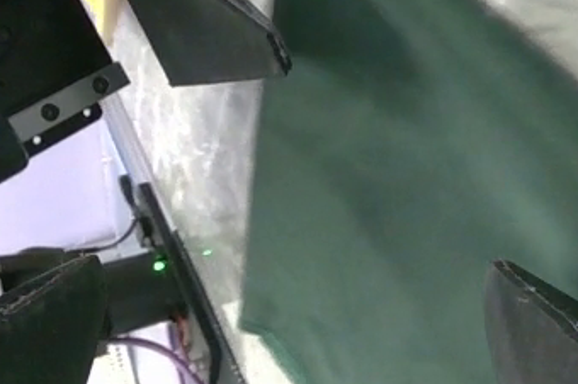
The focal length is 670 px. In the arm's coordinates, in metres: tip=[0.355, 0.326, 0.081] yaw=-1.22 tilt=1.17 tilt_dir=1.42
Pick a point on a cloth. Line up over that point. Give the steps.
Cloth: pixel (427, 148)
Going straight down, the gripper lands at: (513, 219)
Error right in the picture: about -0.038 m
Error up in the picture: about 0.007 m
Picture right, in the arm's axes = (cos(yaw), sin(yaw)) = (cos(-1.22), sin(-1.22)) = (0.344, -0.939)
Picture up, in the arm's axes = (-sin(yaw), cos(yaw)) = (0.939, 0.344)
Move = error right * picture right + error up * picture up = -0.038 * (0.344, -0.939) + 0.007 * (0.939, 0.344) = (-0.006, 0.038) m
New position = tip + move = (0.355, 0.326) + (-0.006, 0.038) = (0.349, 0.364) m
Length of the move = sqrt((-0.006)^2 + 0.038^2) = 0.038 m
Lined up before the move (within 0.02 m)? 0.038 >= 0.02, so no
